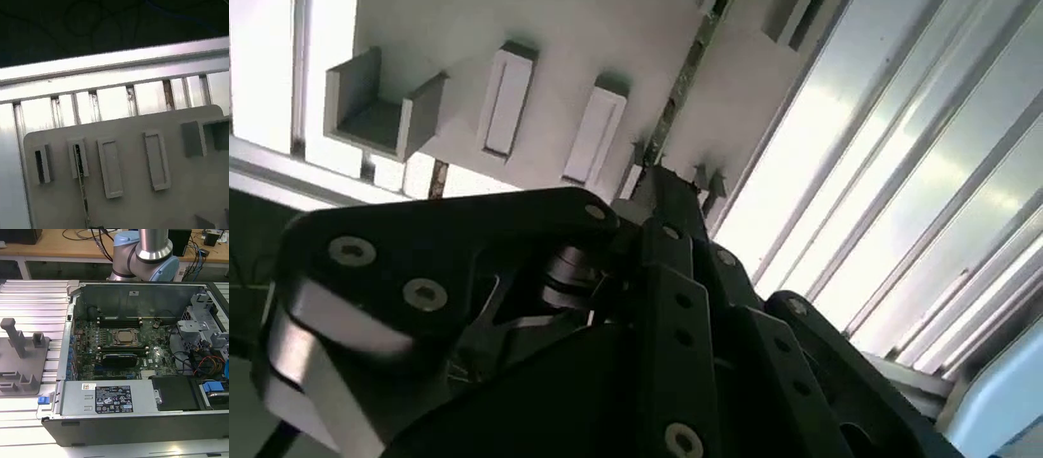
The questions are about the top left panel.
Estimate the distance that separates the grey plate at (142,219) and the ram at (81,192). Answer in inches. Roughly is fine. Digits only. 3
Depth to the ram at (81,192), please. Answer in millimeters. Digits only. 257
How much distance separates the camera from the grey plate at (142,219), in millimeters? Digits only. 268
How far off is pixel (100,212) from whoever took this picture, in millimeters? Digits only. 263
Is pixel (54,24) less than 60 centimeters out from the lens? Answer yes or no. no
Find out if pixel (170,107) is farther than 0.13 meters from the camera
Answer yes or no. yes
